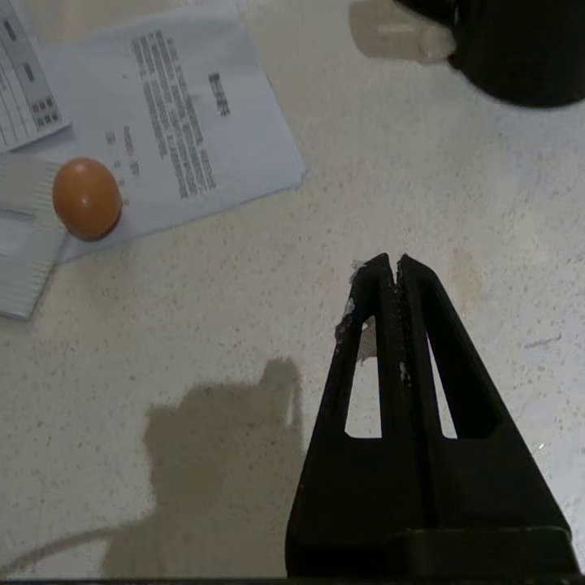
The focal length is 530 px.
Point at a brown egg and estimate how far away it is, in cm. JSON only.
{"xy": [86, 193], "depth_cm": 37.2}
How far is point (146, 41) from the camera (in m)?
0.461
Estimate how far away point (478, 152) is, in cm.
41.1
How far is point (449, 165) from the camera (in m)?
0.408
